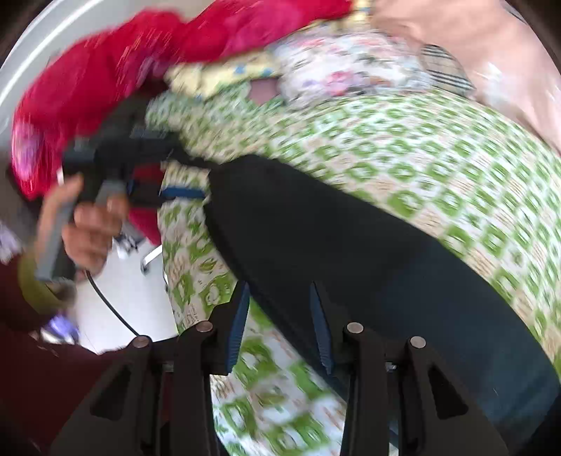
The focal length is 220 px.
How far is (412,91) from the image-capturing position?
37.2 cm

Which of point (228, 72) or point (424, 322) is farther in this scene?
point (228, 72)

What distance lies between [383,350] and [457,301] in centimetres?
11.0

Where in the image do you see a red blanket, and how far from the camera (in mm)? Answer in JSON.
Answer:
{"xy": [123, 80], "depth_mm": 304}

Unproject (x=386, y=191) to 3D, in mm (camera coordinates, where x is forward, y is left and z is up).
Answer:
(235, -131, 48)

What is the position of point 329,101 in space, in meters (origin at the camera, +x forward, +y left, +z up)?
(0.425, -0.119, 0.301)

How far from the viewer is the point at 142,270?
4.040ft

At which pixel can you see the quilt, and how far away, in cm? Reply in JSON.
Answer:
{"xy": [438, 150], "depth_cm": 25.3}

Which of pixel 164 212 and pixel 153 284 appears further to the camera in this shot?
pixel 153 284

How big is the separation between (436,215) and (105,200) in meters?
0.343

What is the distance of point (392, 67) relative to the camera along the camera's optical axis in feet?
1.217

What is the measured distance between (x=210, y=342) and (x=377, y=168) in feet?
0.928

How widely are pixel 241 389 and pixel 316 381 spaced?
0.198 feet

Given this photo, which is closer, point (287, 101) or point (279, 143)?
point (279, 143)

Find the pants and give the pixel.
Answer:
[350, 245]

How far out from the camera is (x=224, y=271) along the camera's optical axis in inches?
8.16

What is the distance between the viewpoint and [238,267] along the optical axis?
0.646 ft

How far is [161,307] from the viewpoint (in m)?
1.056

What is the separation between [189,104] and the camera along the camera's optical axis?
1.590ft

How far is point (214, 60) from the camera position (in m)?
0.380
